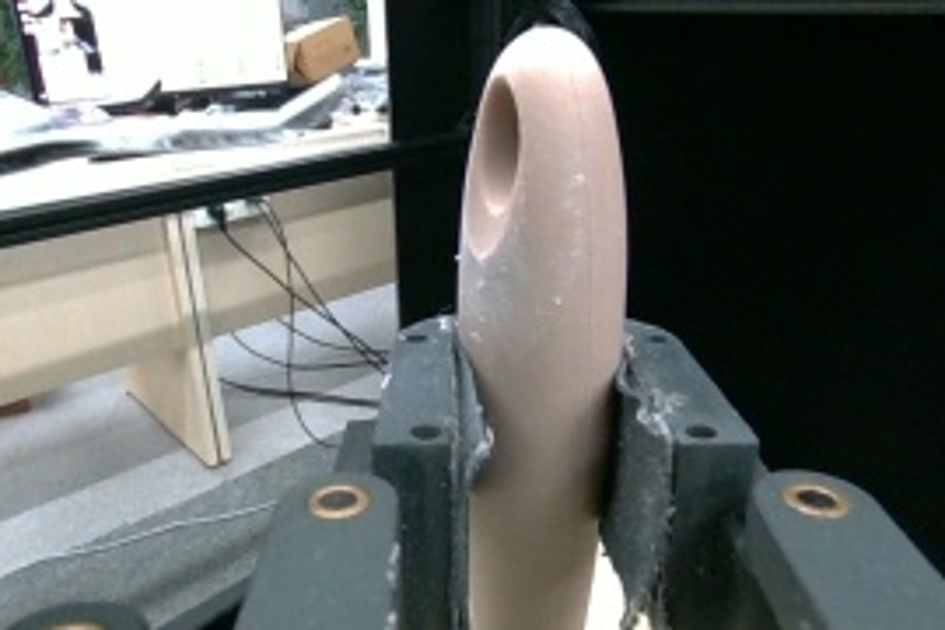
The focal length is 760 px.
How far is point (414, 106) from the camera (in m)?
1.41
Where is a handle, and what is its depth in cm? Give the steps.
Location: (540, 257)
Edge pixels: (481, 386), (610, 386)
Apparent span = 610 - 481 = 129 px
True span ≈ 1.6 cm
Distance = focal length * true span / apparent span = 760 * 1.6 / 129 = 9.4 cm
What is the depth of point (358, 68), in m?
2.09
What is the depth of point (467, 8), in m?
1.37
